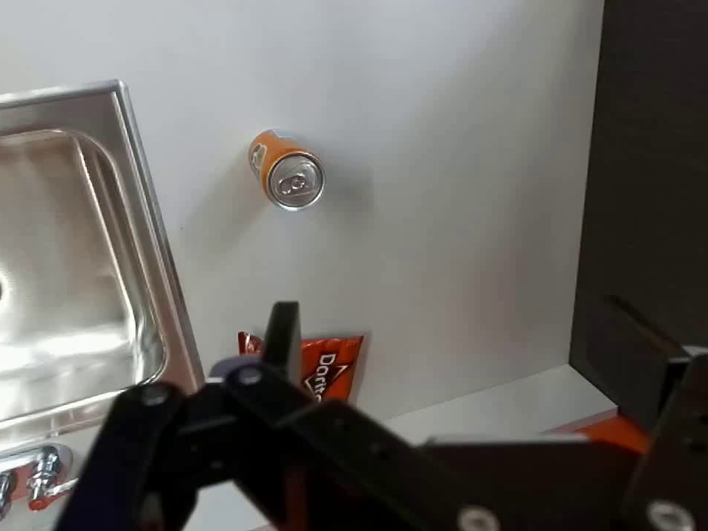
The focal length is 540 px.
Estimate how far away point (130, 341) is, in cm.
68.2
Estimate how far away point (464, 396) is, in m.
0.78
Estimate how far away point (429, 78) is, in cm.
57.5
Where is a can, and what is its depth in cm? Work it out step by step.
Location: (284, 164)
Edges: (259, 182), (313, 154)
Apparent size = sqrt((313 - 259)^2 + (182 - 154)^2) = 61 px
Real size ≈ 5.3 cm
Distance = focal length * real size / apparent size = 540 * 5.3 / 61 = 46.9 cm
